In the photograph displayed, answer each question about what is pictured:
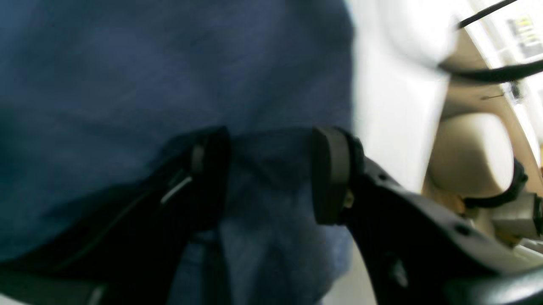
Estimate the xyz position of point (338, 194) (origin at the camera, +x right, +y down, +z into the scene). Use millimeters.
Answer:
(23, 15, 85)

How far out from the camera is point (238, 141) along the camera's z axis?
0.11 m

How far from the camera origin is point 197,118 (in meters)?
0.10

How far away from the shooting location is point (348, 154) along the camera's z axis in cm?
8.5

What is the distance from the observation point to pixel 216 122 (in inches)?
4.28

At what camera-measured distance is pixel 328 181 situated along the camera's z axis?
0.278ft

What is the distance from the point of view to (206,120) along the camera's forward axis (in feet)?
0.35

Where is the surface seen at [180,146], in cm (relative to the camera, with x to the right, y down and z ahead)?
(-4.2, -0.4, 10.1)

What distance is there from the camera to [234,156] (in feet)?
0.37

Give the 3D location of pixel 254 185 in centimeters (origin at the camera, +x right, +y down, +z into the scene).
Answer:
(-1.1, 1.5, 11.2)

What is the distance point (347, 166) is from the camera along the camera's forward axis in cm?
8.4

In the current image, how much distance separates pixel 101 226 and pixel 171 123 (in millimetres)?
54

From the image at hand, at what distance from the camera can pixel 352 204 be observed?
89 mm
